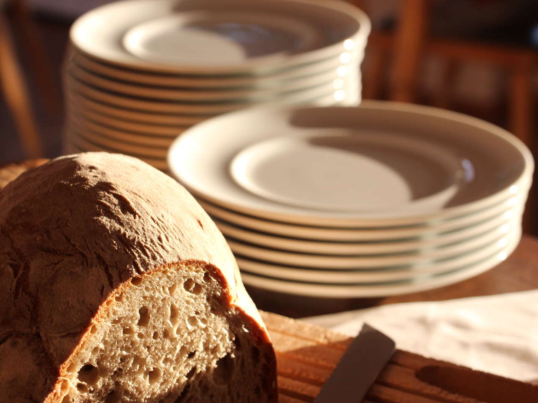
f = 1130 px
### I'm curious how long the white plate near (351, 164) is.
26.0 cm.

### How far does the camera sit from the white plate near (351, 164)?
82.4 cm.

